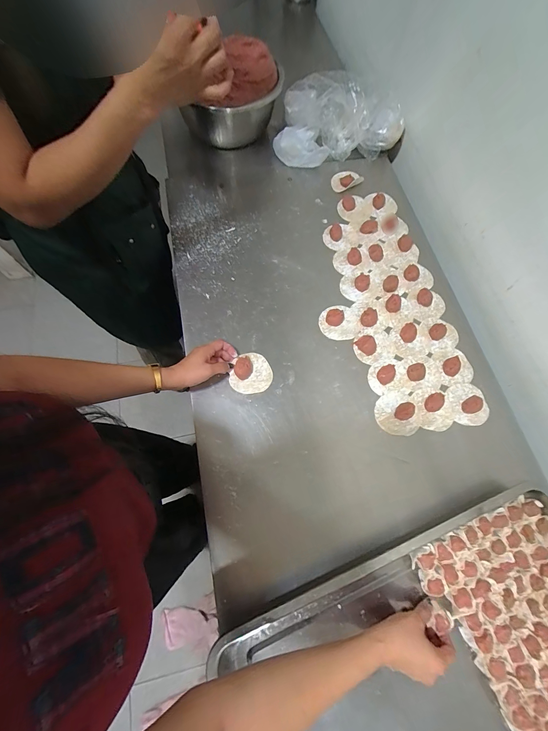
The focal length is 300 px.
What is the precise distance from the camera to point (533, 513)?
491 millimetres

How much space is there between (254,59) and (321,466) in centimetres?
90.3

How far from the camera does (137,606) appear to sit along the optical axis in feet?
0.709

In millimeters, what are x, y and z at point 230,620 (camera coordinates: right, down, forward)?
(-62, 370, 437)

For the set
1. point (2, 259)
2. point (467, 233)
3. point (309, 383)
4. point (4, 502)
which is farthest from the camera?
point (2, 259)

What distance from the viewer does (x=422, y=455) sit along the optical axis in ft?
1.818

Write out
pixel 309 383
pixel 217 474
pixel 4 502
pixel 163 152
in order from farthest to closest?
pixel 163 152 > pixel 309 383 > pixel 217 474 > pixel 4 502

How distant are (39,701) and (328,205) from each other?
854mm

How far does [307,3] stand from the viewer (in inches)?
38.35

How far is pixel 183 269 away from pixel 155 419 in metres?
0.736

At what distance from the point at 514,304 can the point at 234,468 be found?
2.028 feet

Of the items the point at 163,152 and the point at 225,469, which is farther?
the point at 163,152

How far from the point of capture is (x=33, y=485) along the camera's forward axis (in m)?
0.185

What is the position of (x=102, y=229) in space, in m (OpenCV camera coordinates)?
(-0.333, -0.266, 0.579)

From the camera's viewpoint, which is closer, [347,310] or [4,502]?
[4,502]

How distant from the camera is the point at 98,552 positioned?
204mm

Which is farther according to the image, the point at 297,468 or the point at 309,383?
the point at 309,383

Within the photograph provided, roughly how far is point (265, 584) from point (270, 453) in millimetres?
196

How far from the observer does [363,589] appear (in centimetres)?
47.1

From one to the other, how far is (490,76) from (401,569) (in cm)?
95.0

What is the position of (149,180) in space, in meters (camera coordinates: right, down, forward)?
(-0.293, -0.437, 0.702)

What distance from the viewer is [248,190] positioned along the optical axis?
0.758 metres

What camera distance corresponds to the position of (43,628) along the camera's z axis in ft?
0.533
